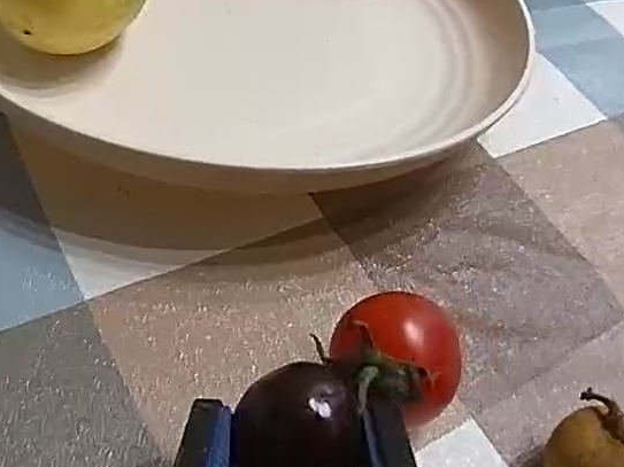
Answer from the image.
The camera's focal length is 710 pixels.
Operator: If this photo were printed on clear film and viewed from the back, would the dark purple fruit at column 298, row 419 be on the right or left of the red tomato at column 406, row 335?
Robot: Right.
Operator: In an unmirrored copy of the camera image, which side of the red tomato at column 406, row 335 would the dark purple fruit at column 298, row 419 appear on: left or right?
Robot: Left.
